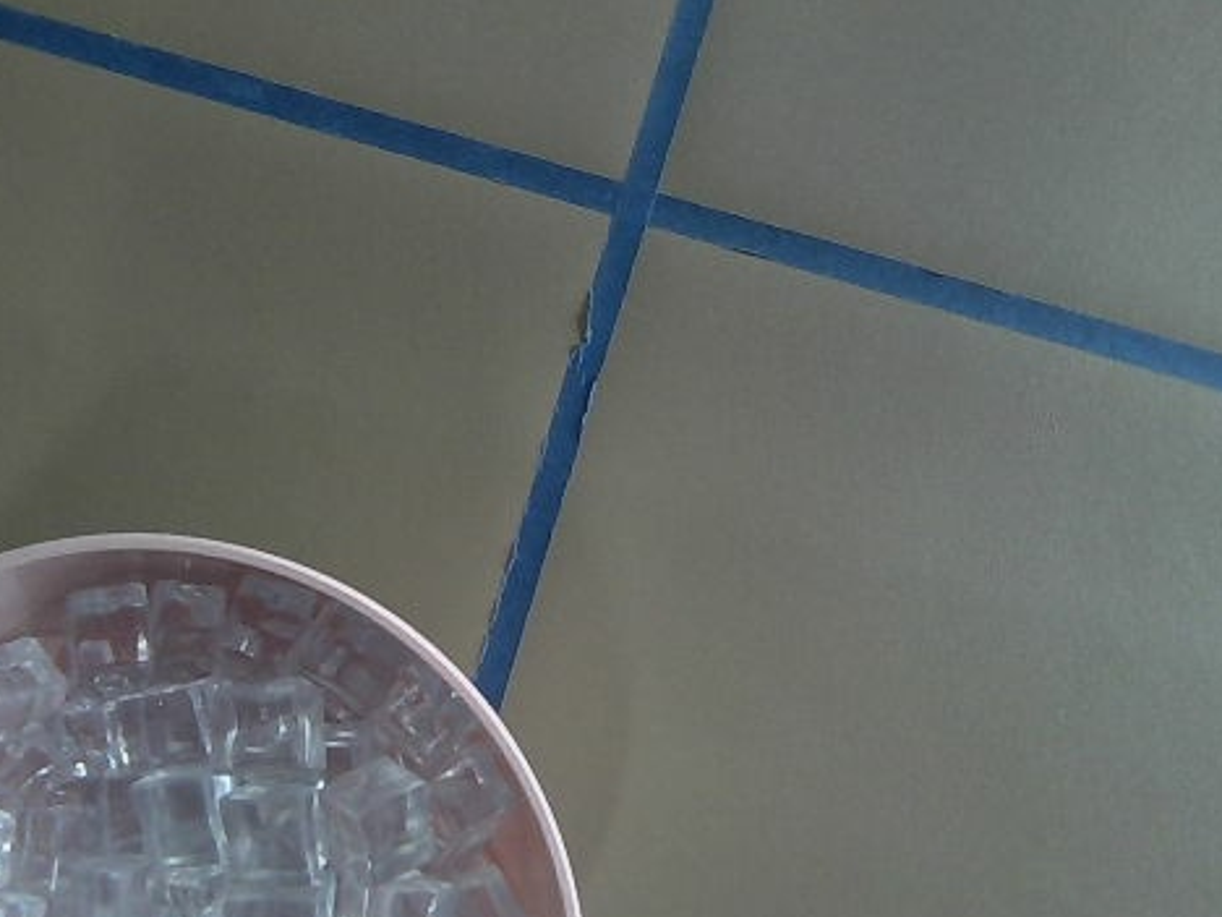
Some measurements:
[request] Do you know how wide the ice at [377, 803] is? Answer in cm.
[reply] About 2.5 cm.
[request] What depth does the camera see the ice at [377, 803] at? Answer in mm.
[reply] About 309 mm.
